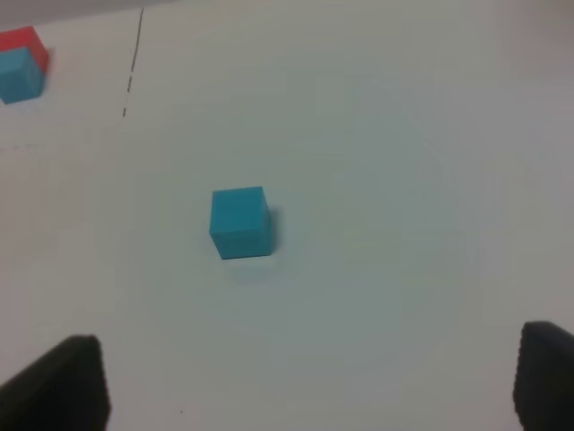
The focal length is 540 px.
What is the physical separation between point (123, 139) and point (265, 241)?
0.701 feet

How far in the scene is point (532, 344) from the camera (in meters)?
0.111

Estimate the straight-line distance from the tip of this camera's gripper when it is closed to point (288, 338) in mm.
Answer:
269

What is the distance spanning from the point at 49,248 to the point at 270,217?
0.192 meters

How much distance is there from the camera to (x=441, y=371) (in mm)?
353

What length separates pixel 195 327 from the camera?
399mm

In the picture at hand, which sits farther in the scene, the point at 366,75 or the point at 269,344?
the point at 366,75

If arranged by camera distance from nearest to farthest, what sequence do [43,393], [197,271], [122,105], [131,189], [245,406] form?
[43,393], [245,406], [197,271], [131,189], [122,105]

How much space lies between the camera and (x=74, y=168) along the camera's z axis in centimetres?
52.4

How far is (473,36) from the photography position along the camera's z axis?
0.561 meters

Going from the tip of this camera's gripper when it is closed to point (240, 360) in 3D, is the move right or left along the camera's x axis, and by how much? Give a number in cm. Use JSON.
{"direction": "left", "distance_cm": 3.5}

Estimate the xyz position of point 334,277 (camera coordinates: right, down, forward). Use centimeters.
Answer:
(3.8, 4.4, 40.8)

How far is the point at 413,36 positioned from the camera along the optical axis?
0.575 meters

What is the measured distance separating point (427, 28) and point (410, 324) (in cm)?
35.0

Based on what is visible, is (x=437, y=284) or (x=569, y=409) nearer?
(x=569, y=409)

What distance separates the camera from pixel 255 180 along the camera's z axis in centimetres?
48.1

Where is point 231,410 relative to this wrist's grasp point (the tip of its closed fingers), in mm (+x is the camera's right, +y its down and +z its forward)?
(-40, 95, 237)

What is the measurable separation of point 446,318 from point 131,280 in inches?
9.51

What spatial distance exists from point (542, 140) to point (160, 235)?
33.3 cm

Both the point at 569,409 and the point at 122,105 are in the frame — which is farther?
the point at 122,105

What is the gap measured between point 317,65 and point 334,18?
84mm

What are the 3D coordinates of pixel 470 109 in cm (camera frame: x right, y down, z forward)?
(16.9, -10.0, 49.7)

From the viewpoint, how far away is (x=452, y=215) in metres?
0.428

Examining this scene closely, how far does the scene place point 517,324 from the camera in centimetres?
36.6

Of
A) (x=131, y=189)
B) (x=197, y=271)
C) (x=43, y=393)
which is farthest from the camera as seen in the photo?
(x=131, y=189)

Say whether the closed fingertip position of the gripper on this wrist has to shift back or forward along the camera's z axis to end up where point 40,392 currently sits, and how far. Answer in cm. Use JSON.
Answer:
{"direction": "back", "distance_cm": 2.7}

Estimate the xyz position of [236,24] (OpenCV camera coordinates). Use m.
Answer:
(-0.057, -0.227, 0.637)
